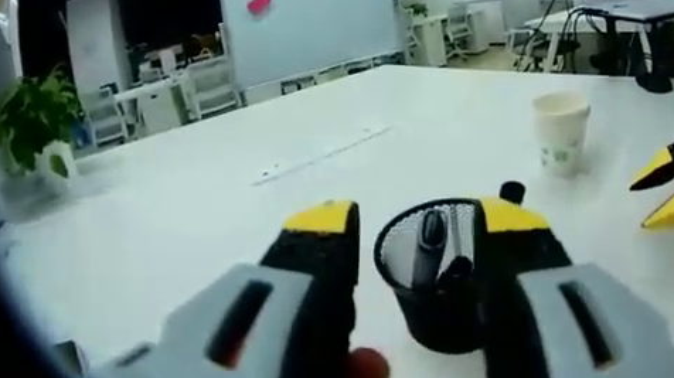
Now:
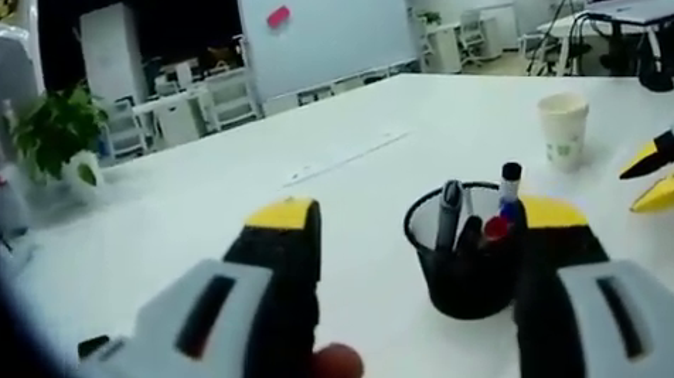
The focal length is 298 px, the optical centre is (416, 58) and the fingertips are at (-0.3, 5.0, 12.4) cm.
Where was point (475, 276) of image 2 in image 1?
[460, 315]
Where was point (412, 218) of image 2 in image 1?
[386, 241]
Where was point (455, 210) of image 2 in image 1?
[437, 251]
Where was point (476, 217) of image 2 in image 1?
[464, 257]
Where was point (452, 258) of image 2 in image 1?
[432, 296]
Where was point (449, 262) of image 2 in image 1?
[429, 301]
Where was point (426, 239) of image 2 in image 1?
[402, 275]
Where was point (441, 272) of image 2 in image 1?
[419, 310]
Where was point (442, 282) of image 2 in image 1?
[421, 319]
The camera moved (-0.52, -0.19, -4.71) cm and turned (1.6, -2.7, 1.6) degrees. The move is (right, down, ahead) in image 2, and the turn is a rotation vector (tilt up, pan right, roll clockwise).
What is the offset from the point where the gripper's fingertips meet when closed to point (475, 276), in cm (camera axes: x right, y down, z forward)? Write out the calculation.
Same point in image 1: (460, 315)
Lens distortion: too large to triangulate
Depth by eye ~ 16.3 cm
Right of the camera ~ 4.1 cm
Down from the camera ~ 15.1 cm
From the fingertips = (right, down, depth) - fingertips = (4.1, 15.1, 16.3) - (-0.3, 5.0, 12.4) = (4.4, 10.1, 3.9) cm
Between the fingers? no
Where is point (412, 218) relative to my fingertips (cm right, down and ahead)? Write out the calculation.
Same point in image 1: (386, 241)
Lens distortion: too large to triangulate
Depth by eye ~ 20.9 cm
Right of the camera ~ -0.3 cm
Down from the camera ~ 12.5 cm
From the fingertips = (right, down, depth) - fingertips = (-0.3, 12.5, 20.9) - (-0.3, 5.0, 12.4) = (0.0, 7.5, 8.5) cm
Between the fingers? no
